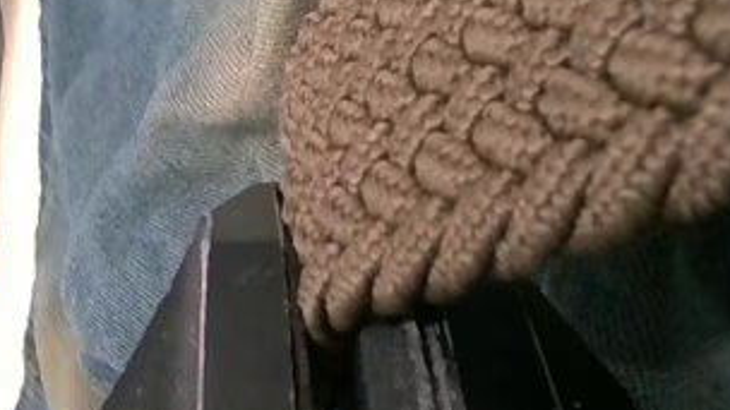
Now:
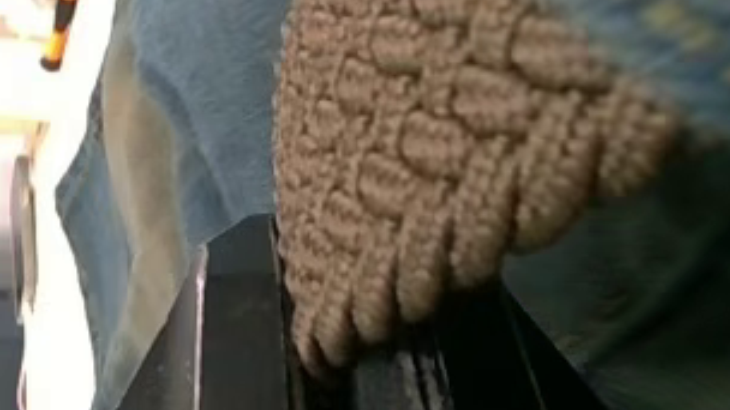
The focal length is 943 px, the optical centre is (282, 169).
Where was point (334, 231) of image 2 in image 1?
moved
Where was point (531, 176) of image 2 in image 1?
moved
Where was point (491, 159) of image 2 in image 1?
moved
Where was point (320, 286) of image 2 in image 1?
moved
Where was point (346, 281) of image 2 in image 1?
moved
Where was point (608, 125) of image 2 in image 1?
moved
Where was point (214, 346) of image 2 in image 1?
on the gripper
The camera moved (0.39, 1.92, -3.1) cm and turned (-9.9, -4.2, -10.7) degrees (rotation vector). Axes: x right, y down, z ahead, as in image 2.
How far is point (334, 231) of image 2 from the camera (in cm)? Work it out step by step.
Match in image 1: it moved, so can't triangulate
Depth ≈ 6.8 cm
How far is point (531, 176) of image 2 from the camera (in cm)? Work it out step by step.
Match in image 1: it moved, so can't triangulate
Depth ≈ 5.7 cm
